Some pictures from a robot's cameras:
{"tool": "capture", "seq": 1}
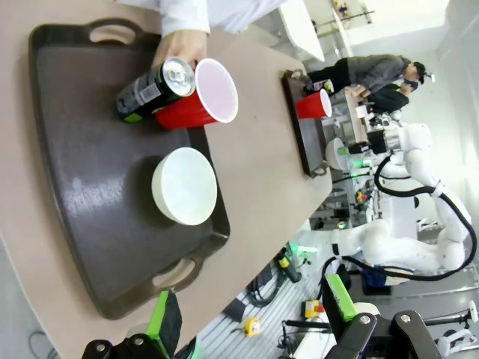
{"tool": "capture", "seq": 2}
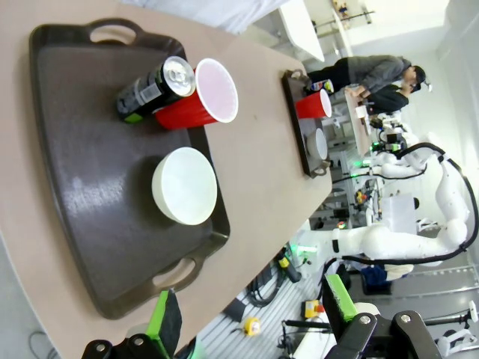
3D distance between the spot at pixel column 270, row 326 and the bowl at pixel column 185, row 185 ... 746 mm
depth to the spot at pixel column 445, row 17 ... 2568 mm
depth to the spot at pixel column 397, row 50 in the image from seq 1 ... 3618 mm
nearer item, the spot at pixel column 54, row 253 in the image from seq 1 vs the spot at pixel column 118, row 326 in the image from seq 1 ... The spot at pixel column 54, row 253 in the image from seq 1
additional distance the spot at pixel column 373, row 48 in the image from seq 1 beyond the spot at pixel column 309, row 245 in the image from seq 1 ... 2485 mm
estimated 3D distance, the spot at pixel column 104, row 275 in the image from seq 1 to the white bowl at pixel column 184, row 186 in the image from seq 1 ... 167 mm
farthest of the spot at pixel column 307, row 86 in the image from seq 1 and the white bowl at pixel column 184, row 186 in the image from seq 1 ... The spot at pixel column 307, row 86 in the image from seq 1
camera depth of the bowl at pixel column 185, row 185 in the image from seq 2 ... 383 mm
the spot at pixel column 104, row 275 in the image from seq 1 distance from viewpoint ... 307 mm
